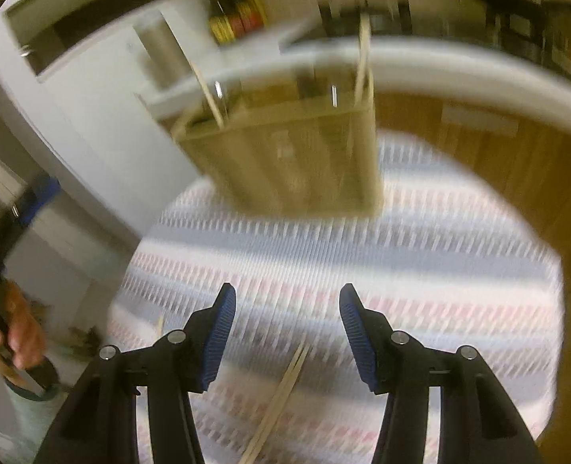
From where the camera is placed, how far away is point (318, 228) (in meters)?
0.267

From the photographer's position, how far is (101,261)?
0.709 meters

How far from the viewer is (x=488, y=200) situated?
8.03 inches

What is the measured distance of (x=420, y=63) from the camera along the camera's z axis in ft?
0.765

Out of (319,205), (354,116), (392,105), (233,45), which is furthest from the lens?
(233,45)

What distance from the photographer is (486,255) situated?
0.182 meters

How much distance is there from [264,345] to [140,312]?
0.207m

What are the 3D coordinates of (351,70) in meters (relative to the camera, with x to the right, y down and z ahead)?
(0.055, -0.136, 0.168)

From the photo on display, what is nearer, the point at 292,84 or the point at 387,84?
the point at 292,84

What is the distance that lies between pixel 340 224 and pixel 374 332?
18.5 centimetres

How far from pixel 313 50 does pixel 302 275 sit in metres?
0.324

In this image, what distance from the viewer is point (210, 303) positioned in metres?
0.268

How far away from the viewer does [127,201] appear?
0.499 meters

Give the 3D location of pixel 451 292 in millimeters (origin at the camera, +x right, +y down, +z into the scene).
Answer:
(153, 56, 183)

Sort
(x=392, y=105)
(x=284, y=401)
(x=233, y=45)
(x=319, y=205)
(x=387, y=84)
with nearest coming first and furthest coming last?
(x=284, y=401), (x=319, y=205), (x=387, y=84), (x=392, y=105), (x=233, y=45)

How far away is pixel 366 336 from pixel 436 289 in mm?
155

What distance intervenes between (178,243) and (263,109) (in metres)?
0.221

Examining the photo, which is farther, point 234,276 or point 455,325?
point 234,276

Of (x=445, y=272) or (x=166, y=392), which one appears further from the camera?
(x=445, y=272)

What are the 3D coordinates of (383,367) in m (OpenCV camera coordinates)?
(0.032, 0.045, 0.067)

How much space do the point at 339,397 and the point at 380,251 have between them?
0.144 metres

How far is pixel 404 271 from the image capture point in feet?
0.691

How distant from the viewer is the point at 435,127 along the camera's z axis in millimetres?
320
